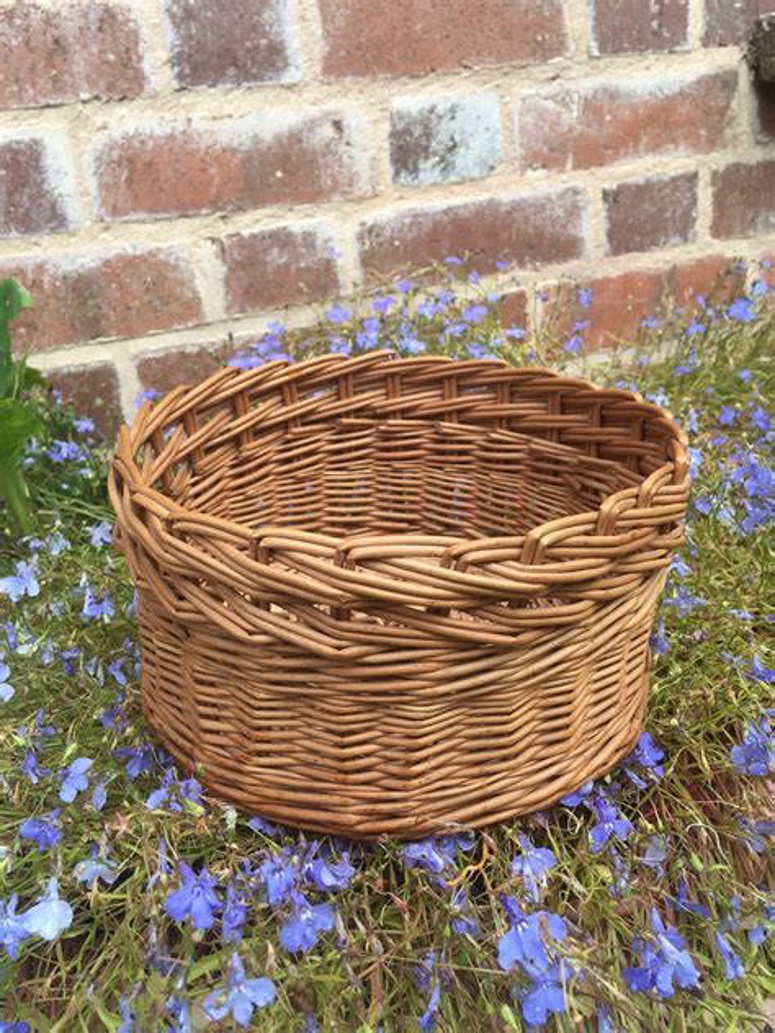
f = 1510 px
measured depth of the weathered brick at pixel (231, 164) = 106.0 cm
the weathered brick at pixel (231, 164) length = 19.1 cm
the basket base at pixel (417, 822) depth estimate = 72.4 cm
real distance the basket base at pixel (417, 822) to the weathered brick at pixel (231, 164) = 53.3 cm
